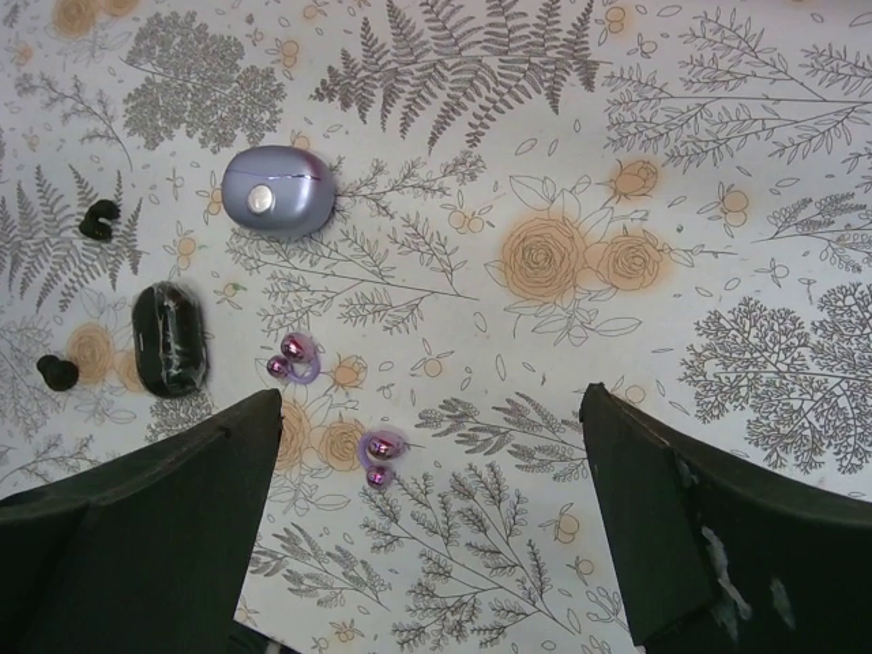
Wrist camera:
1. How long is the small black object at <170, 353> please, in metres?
Probably 0.065 m.
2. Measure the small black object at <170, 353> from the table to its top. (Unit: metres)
It's 0.026 m tall.
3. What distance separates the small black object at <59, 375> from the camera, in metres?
Somewhere near 0.333 m.
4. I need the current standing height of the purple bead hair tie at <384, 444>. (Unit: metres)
It's 0.016 m tall.
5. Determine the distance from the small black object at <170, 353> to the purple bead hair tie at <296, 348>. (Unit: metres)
0.073 m
